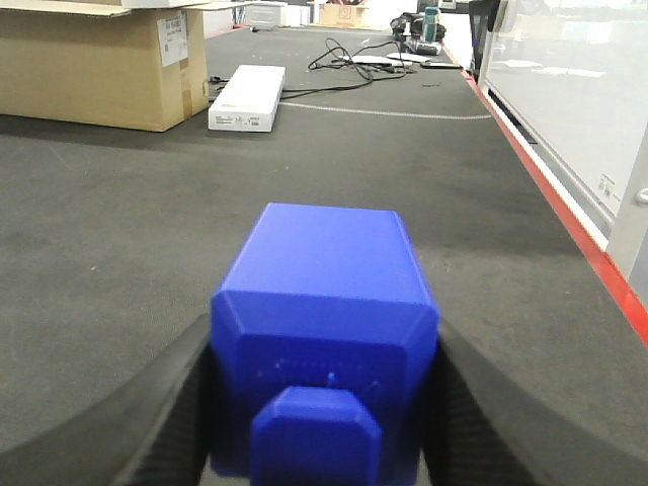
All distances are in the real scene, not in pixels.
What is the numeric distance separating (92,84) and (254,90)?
38.2 centimetres

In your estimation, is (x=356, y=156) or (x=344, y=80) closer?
(x=356, y=156)

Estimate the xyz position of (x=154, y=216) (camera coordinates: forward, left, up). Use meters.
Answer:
(0.722, 0.246, 0.016)

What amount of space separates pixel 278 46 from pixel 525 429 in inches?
99.33

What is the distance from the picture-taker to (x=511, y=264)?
64.8 cm

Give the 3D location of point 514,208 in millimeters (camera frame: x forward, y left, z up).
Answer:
(809, -304, 31)

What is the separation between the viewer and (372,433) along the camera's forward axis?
0.286ft

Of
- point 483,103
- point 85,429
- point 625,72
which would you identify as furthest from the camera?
point 483,103

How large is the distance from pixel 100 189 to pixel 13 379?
1.374 ft

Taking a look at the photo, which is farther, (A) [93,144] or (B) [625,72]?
(A) [93,144]

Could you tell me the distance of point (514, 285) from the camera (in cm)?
60.4

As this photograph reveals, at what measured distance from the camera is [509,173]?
95.3cm

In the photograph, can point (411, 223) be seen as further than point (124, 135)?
No

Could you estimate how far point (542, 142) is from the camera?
1.06 m

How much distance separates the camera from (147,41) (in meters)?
0.98

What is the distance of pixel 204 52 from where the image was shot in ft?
3.97

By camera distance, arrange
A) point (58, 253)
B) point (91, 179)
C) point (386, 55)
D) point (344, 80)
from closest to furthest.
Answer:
point (58, 253) → point (91, 179) → point (344, 80) → point (386, 55)

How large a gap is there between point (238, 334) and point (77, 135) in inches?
42.52

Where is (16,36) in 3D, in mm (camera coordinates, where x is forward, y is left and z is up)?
(1017, 624, 385)

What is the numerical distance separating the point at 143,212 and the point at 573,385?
0.59m

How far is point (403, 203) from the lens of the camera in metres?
0.81

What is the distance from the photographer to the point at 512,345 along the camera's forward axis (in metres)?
0.50

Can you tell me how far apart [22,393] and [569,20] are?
1063 millimetres
